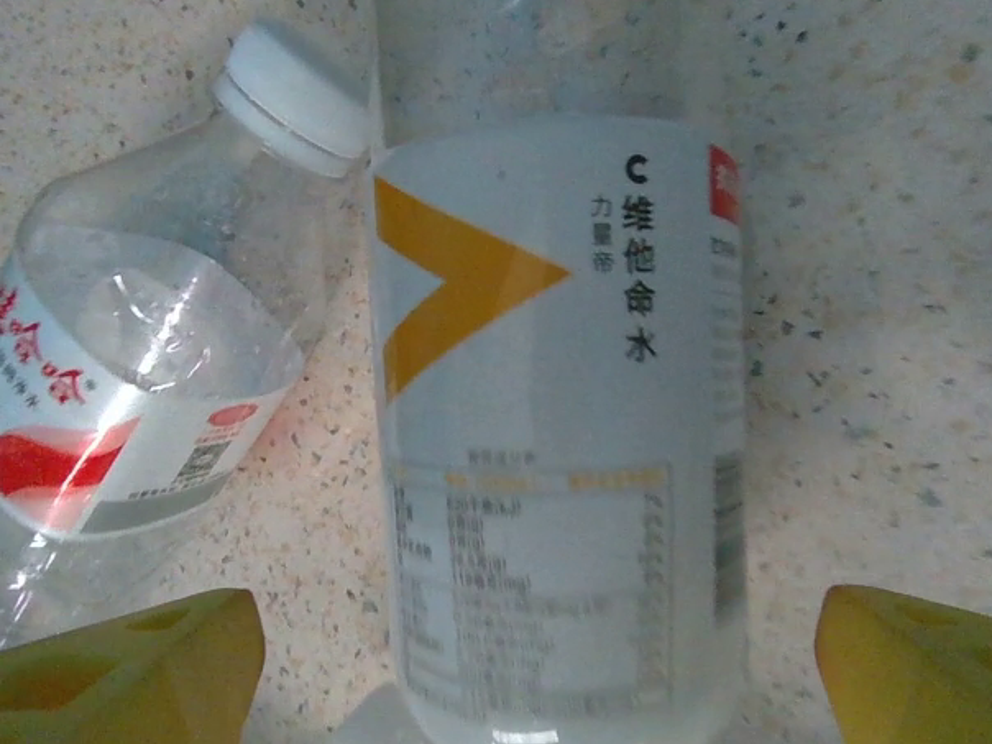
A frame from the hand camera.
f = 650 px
Side offset from my fingertips to the white-labelled bottle @ (161, 278)? (in cm)
7.7 cm to the left
End effector frame, image vertical: up or down toward the white-labelled bottle @ (161, 278)?
up
If the end effector travels 10 cm straight along where it's pointed, does it stop short of the white-labelled bottle @ (161, 278)? Write 1 for yes and 0 for no.
0
